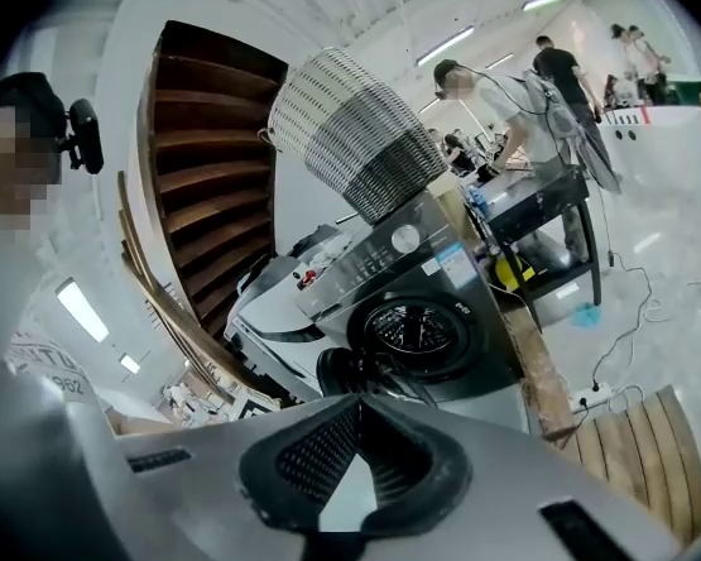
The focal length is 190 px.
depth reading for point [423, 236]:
426 mm
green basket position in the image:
no green basket visible
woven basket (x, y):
[356, 125]
